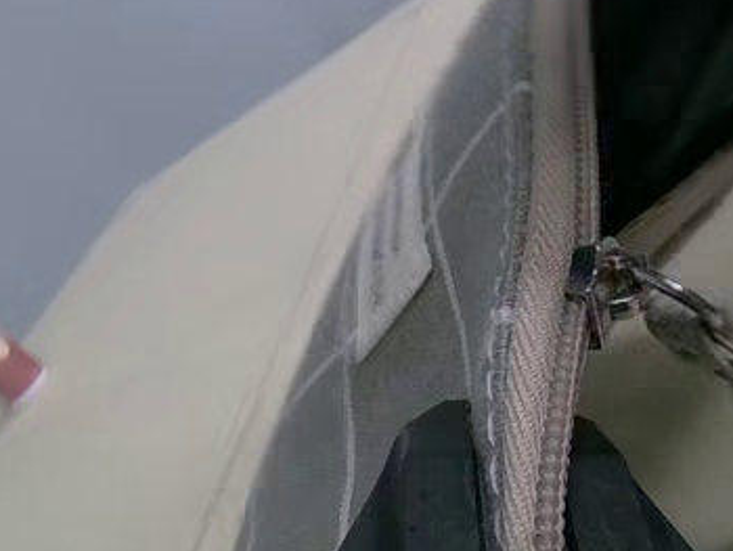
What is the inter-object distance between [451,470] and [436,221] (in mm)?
64

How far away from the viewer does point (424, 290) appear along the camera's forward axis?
0.423 ft

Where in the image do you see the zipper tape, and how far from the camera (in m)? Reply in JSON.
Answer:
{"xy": [528, 461], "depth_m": 0.069}

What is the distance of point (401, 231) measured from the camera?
0.474 feet

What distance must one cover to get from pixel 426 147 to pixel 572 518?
9.0 cm

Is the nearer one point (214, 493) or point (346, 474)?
point (346, 474)

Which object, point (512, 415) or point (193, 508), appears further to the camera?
point (193, 508)

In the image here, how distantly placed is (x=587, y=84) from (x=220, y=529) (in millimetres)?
229

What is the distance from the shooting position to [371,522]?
0.07m

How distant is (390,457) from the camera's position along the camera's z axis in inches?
3.01

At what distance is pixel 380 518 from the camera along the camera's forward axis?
0.231ft

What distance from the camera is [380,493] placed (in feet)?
0.24

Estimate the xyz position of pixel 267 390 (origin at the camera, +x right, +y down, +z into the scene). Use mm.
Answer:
(-40, 48, 340)

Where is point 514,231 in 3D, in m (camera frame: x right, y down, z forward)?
(0.016, -0.005, 0.089)

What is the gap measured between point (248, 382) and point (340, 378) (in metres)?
0.22

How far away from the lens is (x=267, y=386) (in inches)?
13.51

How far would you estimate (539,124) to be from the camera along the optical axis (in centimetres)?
9.8

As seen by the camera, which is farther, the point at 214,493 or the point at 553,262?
the point at 214,493
